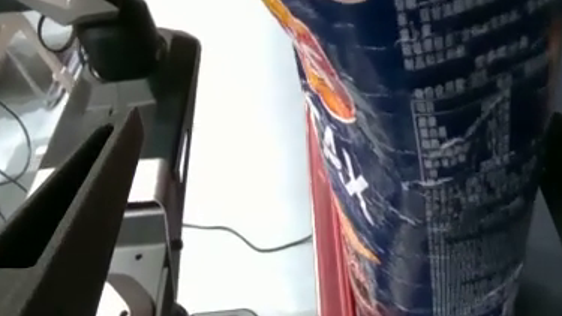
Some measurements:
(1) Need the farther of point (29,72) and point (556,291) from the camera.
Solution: point (29,72)
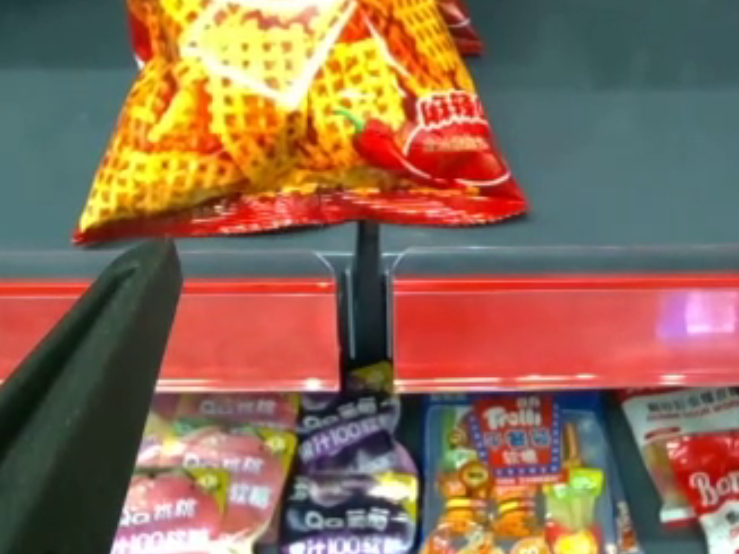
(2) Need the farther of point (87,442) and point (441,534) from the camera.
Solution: point (441,534)
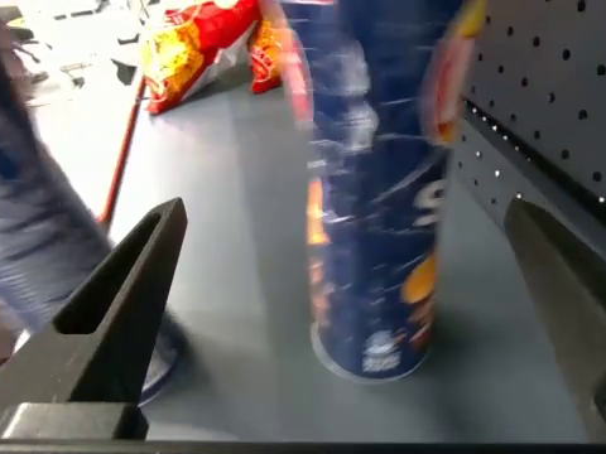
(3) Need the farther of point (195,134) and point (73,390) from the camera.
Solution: point (195,134)
